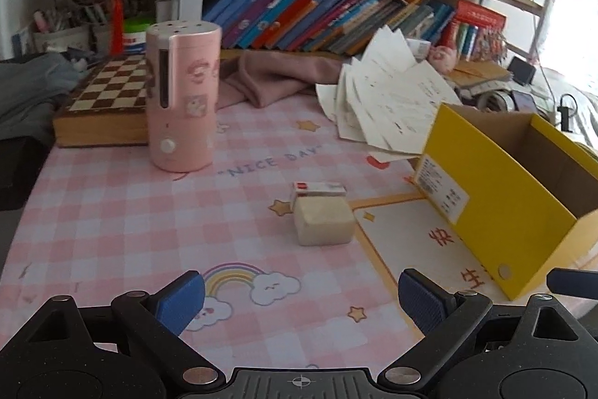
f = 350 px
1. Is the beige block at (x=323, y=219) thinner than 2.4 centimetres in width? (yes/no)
no
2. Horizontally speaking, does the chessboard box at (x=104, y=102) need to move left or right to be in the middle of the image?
right
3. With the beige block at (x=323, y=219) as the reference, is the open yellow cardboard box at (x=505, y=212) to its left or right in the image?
right
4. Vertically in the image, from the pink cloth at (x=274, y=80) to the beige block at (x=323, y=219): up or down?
down
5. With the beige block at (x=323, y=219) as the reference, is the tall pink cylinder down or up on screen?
up
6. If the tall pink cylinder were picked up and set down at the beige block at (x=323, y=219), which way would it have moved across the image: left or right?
right
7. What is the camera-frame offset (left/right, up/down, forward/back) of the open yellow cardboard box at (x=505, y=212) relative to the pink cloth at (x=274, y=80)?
right: 25.9 centimetres / down: 21.8 centimetres / back: 28.0 centimetres
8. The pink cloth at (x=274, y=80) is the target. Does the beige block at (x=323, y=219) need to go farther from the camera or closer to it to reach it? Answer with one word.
farther
